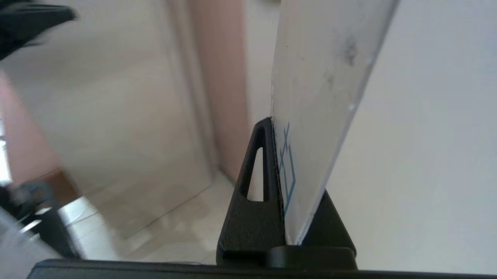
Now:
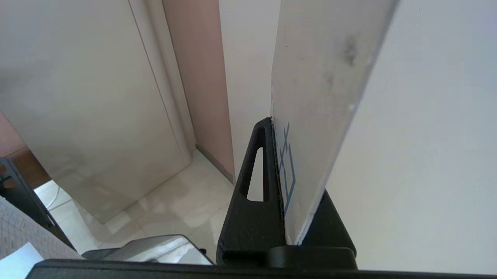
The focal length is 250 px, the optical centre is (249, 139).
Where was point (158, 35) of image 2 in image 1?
[187, 63]
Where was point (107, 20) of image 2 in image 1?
[140, 52]
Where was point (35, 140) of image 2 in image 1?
[70, 161]
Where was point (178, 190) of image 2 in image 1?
[198, 210]
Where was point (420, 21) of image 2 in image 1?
[456, 89]
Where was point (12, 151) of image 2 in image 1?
[49, 170]
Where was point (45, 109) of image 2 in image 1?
[80, 133]
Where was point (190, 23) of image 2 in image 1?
[218, 54]
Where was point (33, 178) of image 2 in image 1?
[64, 195]
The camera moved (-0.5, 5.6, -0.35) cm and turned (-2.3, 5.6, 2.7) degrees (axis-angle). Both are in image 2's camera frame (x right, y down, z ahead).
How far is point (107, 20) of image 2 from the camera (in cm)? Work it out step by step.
Same point in image 1: (140, 52)
Lens distortion: small
Without the rotation = (140, 52) rotated by (2.3, -5.6, -2.7) degrees = (103, 42)
Disparity in y = 42 − 20 = 22 px
Pixels from centre = 42 − 139 = -97 px
Depth = (focal length × move down − pixels from centre × move ahead) / disparity = (250 × 5.6 − (-97) × (-0.35)) / 22 = (1400 − 33.95) / 22 = 1366.05 / 22 = 62.1 cm
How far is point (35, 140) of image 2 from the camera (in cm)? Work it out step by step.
Same point in image 1: (70, 161)
Lens distortion: small
Without the rotation = (70, 161) rotated by (2.3, -5.6, -2.7) degrees = (32, 162)
Disparity in y = 162 − 140 = 22 px
Pixels from centre = 162 − 139 = 23 px
Depth = (focal length × move down − pixels from centre × move ahead) / disparity = (250 × 5.6 − 23 × (-0.35)) / 22 = (1400 − (-8.05)) / 22 = 1408.05 / 22 = 64.0 cm
